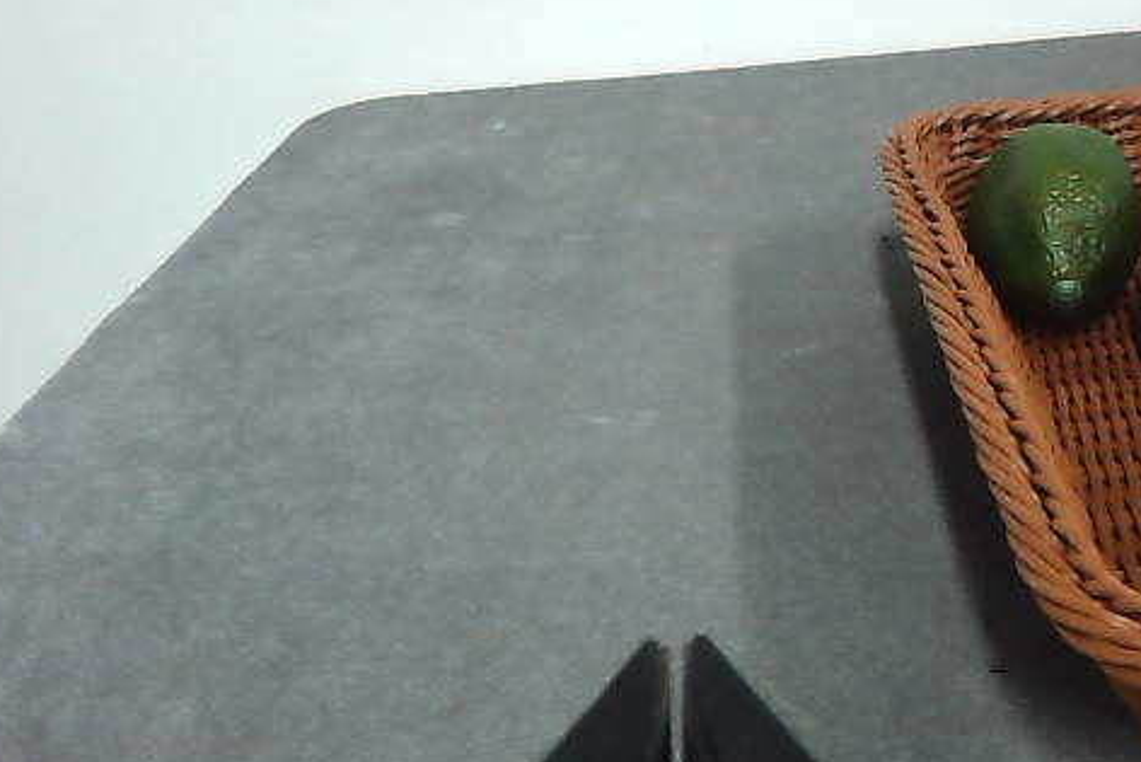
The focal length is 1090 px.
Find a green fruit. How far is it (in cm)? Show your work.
Position in the image: (1055, 226)
Edge pixels: (969, 206), (1139, 234)
Size in pixels = √((1139 - 969)² + (234 - 206)²) = 172 px
True size ≈ 5.5 cm
Depth = focal length · true size / size in pixels = 1090 · 5.5 / 172 = 34.9 cm
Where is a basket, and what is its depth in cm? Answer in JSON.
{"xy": [1108, 453], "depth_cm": 31.5}
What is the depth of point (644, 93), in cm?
68.5
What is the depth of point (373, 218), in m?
0.551
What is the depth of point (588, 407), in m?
0.384
